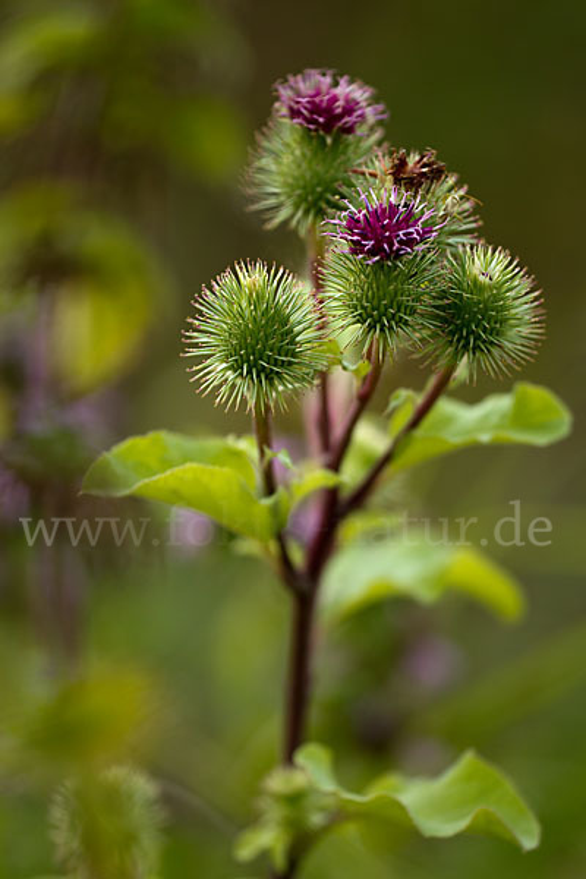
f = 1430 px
(1) camera to the green leaf at column 432, row 800 distance pls
Solution: 332 millimetres
(2) Is the reddish plant stem at column 397, row 440 nearer than 140 millimetres to the camera or not? Reply YES or NO.
Solution: NO
(3) The spiky green bur at column 255, row 337 is how far from the green leaf at column 432, row 800?
Solution: 118 millimetres
(4) The burdock flower at column 381, row 268 — depth?
Solution: 298 millimetres
(5) What's the distance to the spiky green bur at column 255, row 337 from the camera position?
Solution: 296 millimetres
(6) How far away from the viewer does the surface at column 236, row 498 sit?
Solution: 311 millimetres
